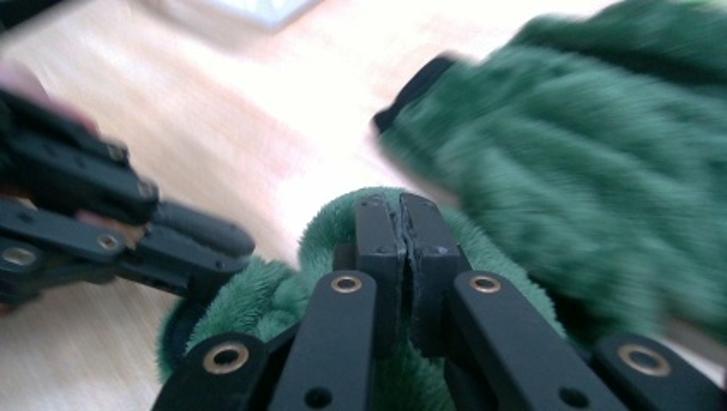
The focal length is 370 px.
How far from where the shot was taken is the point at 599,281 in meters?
0.10

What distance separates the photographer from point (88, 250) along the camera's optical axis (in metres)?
0.12

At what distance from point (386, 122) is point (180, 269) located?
12.2 centimetres

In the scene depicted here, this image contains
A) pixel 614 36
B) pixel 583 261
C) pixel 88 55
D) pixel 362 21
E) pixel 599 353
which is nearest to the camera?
pixel 599 353

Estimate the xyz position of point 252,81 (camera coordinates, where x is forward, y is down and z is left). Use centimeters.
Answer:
(25.5, -8.5, 7.5)

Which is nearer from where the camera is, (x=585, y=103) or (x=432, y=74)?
(x=585, y=103)

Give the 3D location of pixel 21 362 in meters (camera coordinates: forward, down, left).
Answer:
(0.167, 0.071, 0.153)

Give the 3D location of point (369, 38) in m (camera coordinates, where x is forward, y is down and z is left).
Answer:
(0.258, -0.116, -0.005)

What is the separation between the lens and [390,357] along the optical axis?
8.2 centimetres

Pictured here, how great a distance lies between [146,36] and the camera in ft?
1.06

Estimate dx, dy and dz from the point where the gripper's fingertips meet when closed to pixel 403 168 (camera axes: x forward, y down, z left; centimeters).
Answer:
(7.7, -2.5, -1.2)

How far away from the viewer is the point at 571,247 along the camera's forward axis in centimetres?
11.2

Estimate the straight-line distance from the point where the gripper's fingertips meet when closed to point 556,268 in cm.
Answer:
5.2

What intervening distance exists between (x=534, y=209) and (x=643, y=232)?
42 millimetres

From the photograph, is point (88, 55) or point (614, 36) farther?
point (88, 55)

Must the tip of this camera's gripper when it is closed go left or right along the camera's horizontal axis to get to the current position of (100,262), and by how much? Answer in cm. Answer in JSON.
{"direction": "left", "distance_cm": 9.5}

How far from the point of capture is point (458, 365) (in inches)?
2.74

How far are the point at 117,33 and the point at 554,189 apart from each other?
1.269 ft

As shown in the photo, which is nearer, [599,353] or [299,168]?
[599,353]

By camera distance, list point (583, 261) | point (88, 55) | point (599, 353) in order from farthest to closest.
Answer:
point (88, 55) → point (583, 261) → point (599, 353)

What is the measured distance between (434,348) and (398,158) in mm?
127

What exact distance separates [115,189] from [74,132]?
0.099 feet

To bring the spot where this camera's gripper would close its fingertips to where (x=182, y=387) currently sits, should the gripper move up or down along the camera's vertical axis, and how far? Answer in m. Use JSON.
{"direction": "down", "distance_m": 0.018}

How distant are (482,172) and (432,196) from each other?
0.04 metres

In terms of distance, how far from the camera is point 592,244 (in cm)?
11.2

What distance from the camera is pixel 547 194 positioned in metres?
0.13

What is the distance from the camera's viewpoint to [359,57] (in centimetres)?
24.8
